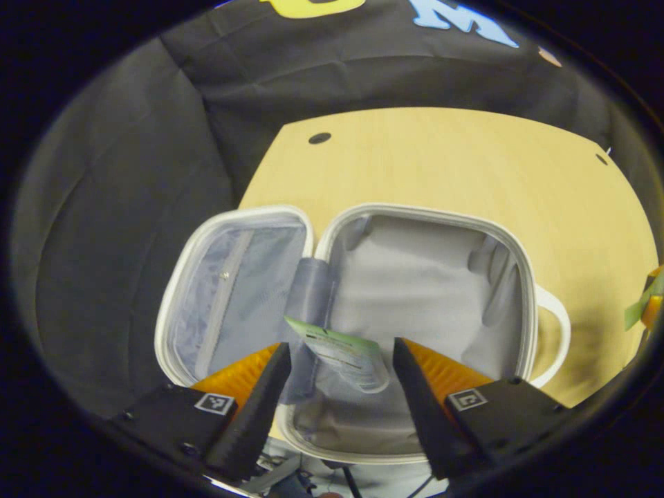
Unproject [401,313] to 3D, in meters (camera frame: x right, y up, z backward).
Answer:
(0.088, -0.093, -0.260)

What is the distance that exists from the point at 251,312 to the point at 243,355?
0.236ft

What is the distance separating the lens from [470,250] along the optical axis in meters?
0.25

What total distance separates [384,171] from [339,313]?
12.82 inches

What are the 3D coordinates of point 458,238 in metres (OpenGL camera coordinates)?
(0.160, 0.016, -0.248)

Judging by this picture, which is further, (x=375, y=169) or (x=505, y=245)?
(x=375, y=169)

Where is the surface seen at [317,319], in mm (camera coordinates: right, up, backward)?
(-18, -94, -245)

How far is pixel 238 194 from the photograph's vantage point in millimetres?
1098

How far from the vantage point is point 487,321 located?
0.21 meters

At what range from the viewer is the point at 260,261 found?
32.5 centimetres

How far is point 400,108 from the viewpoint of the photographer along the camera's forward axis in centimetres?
55.4

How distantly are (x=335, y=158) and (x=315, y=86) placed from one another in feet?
1.66

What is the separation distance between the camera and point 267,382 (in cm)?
8.9

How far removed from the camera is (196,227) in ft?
2.74

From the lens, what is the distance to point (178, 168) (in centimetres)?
70.4

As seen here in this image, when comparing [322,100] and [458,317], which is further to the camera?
[322,100]

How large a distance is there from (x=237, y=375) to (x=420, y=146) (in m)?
0.56

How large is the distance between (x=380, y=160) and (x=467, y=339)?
0.42m

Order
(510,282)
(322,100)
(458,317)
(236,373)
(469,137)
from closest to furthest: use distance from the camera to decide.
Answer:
(236,373) → (510,282) → (458,317) → (469,137) → (322,100)

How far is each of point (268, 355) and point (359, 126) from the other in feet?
2.09

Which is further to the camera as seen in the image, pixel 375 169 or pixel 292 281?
pixel 375 169

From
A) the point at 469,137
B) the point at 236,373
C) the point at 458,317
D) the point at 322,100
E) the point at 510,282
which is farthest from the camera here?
the point at 322,100

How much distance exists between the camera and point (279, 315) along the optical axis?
0.27 metres
